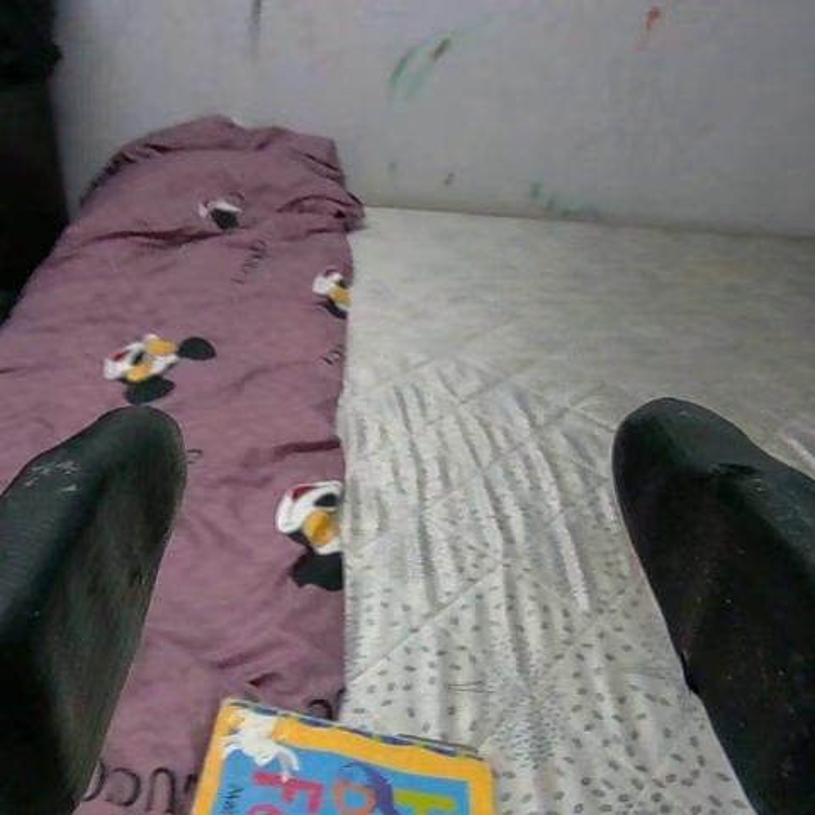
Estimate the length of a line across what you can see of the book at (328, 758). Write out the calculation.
Real size ~ 17.4 cm
Endpoints: (206, 758), (481, 758)
Size in pixels = 481 - 206 = 275 px
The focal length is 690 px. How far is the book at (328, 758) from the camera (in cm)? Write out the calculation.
Distance = focal length * real size / size in pixels = 690 * 17.4 / 275 = 43.7 cm
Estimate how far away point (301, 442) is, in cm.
68.8
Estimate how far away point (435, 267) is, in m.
1.14
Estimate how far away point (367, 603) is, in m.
0.56
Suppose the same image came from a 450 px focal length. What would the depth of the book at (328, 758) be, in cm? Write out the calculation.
Distance = focal length * real size / size in pixels = 450 * 17.4 / 275 = 28.5 cm
